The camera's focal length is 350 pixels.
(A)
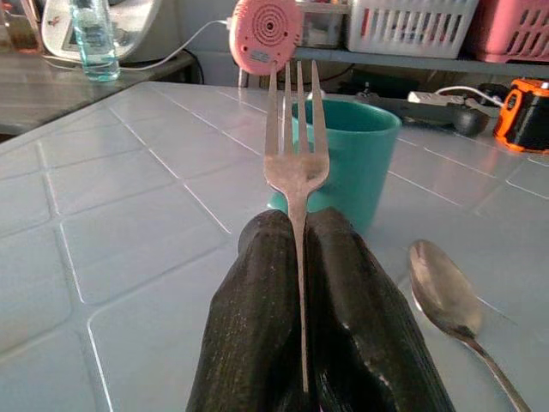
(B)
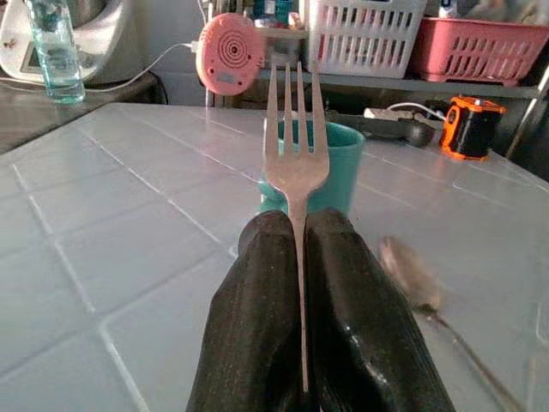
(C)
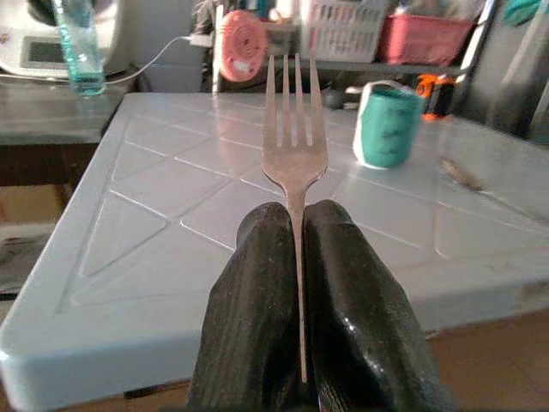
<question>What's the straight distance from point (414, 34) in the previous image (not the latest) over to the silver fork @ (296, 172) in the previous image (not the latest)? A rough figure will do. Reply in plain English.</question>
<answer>Close to 28 inches.</answer>
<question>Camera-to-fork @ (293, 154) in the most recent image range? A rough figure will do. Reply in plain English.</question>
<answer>The depth is 5 inches.</answer>
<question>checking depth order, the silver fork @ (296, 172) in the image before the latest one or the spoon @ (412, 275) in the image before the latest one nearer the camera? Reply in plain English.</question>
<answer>The silver fork, I think.</answer>
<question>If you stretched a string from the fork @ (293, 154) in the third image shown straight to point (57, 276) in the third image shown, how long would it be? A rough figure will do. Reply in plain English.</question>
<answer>The distance is about 8 inches.</answer>
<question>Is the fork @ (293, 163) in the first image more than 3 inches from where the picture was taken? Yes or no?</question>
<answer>Yes</answer>
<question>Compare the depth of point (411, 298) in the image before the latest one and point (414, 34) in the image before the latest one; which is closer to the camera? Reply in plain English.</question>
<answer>Point (411, 298) in the image before the latest one is closer to the camera.</answer>
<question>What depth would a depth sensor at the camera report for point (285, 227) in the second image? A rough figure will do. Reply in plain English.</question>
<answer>3 inches, roughly.</answer>
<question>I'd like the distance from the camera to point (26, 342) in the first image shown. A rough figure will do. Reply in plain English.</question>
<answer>Around 7 inches.</answer>
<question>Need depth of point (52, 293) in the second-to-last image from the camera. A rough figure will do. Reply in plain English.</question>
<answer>Depth: 9 inches.</answer>
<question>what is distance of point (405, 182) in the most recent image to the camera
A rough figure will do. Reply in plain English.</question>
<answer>Roughly 17 inches.</answer>
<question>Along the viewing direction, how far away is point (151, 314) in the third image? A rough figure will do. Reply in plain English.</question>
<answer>8 inches or so.</answer>
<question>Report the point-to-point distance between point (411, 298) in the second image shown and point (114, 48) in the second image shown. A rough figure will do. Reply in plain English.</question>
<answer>Best guess: 34 inches.</answer>
